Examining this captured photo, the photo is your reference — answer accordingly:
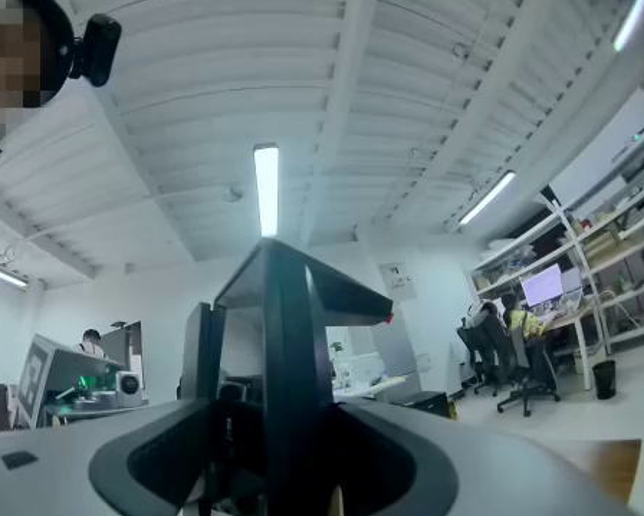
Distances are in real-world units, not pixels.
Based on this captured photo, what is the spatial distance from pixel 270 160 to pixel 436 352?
3.101m

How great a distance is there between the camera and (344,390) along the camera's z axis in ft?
5.324

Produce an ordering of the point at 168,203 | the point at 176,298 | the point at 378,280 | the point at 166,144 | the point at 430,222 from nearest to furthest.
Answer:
1. the point at 166,144
2. the point at 168,203
3. the point at 176,298
4. the point at 378,280
5. the point at 430,222

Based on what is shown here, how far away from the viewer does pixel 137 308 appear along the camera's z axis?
7.494 feet

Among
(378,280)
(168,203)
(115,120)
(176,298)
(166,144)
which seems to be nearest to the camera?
(115,120)

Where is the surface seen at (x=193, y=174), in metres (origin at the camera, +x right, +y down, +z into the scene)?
(-1.187, -0.851, 1.809)

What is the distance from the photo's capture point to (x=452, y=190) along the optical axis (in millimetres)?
3327

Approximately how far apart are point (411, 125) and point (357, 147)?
23.96 inches

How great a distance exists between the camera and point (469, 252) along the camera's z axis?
4.096 metres

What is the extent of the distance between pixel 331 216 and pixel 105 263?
356.9 centimetres

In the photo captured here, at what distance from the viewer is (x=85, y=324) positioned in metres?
1.910

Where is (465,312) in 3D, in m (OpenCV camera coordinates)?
(2.380, 0.807, 3.329)

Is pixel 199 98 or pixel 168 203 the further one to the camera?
pixel 168 203

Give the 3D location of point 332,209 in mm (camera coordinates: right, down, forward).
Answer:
(157, -674, 3046)

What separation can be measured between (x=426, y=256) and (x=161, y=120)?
3899 millimetres

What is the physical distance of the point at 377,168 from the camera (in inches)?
100.55

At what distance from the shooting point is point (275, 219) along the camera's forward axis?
7.117ft

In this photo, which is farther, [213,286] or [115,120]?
[213,286]

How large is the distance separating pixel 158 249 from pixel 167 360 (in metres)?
1.595

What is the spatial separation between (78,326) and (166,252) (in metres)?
1.913

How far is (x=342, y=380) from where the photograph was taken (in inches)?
65.99

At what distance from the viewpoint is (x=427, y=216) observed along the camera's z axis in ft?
12.729

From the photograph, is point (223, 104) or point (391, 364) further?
point (391, 364)
